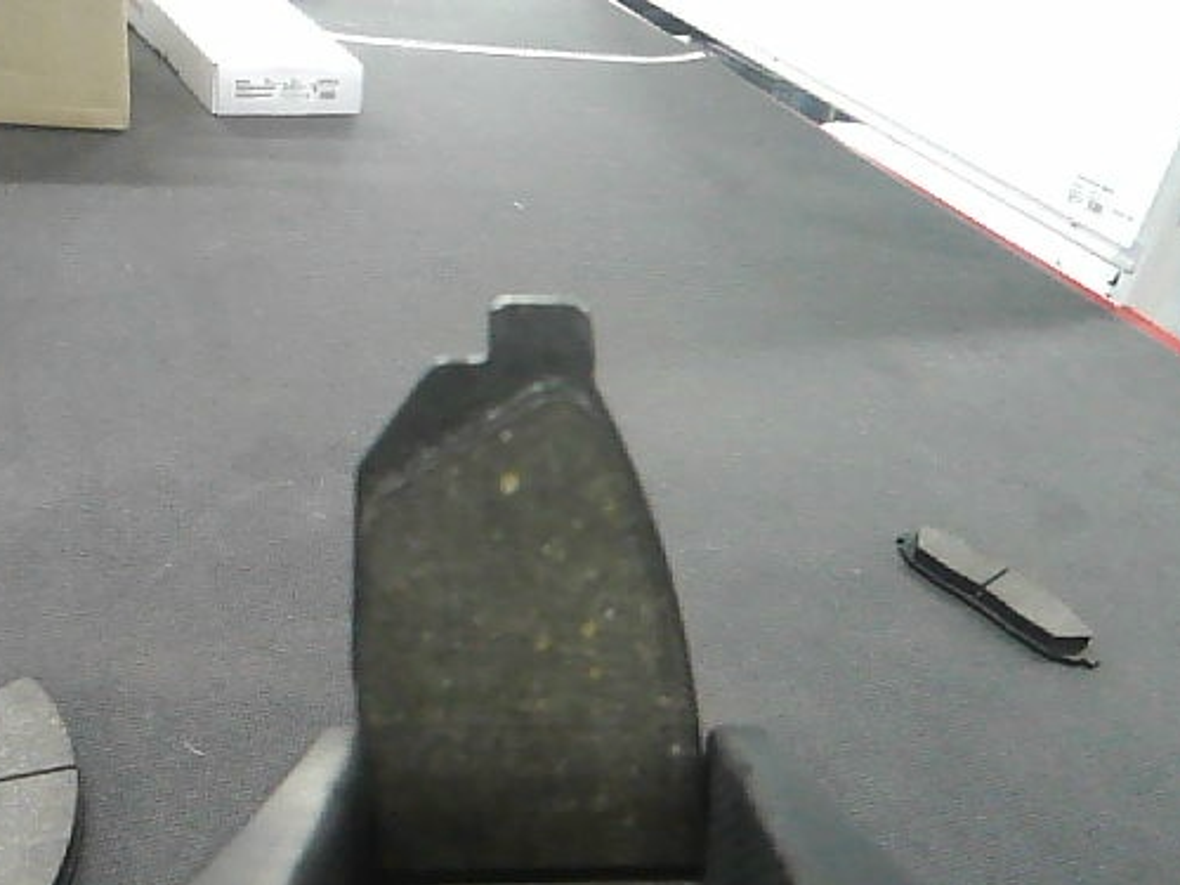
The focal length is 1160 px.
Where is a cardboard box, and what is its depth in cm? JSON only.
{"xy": [253, 57], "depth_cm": 103.5}
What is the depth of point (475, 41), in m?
1.40
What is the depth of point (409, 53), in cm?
130.9
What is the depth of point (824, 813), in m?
0.11
